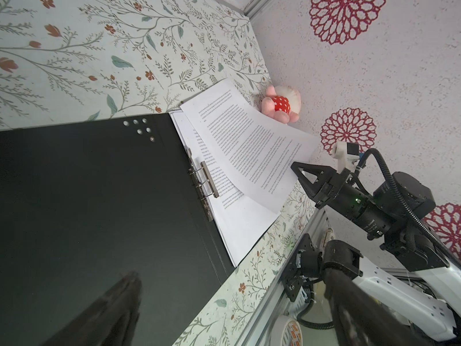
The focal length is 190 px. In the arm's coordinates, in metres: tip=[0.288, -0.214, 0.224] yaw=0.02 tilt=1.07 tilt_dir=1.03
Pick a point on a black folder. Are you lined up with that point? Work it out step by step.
Black folder: at (90, 210)
Going straight down, the gripper lands at: (111, 265)
Error right in the image ≈ -0.035 m
Error up in the image ≈ 0.060 m
Image right, in the arm's axes = (cos(yaw), sin(yaw)) = (cos(0.02), sin(0.02)) = (1.000, 0.020)
Image up, in the arm's axes = (-sin(yaw), cos(yaw)) = (-0.020, 1.000)
Move = error right × image right + error up × image up = -0.035 × (1.000, 0.020) + 0.060 × (-0.020, 1.000) = (-0.036, 0.059) m
Goal = tip + move = (0.288, -0.214) + (-0.036, 0.059) = (0.252, -0.155) m
Distance to move = √((-0.036)² + 0.059²) = 0.069 m
Lined up (within 0.02 m)? 0.069 ≥ 0.02, so no
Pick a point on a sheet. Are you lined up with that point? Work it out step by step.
Sheet: at (254, 146)
Going straight down, the gripper lands at: (111, 265)
Error right in the image ≈ 0.278 m
Error up in the image ≈ 0.260 m
Image right, in the arm's axes = (cos(yaw), sin(yaw)) = (cos(0.02), sin(0.02)) = (1.000, 0.020)
Image up, in the arm's axes = (-sin(yaw), cos(yaw)) = (-0.020, 1.000)
Move = error right × image right + error up × image up = 0.278 × (1.000, 0.020) + 0.260 × (-0.020, 1.000) = (0.273, 0.266) m
Goal = tip + move = (0.288, -0.214) + (0.273, 0.266) = (0.561, 0.052) m
Distance to move = √(0.273² + 0.266²) = 0.381 m
Lined up (within 0.02 m)? 0.381 ≥ 0.02, so no
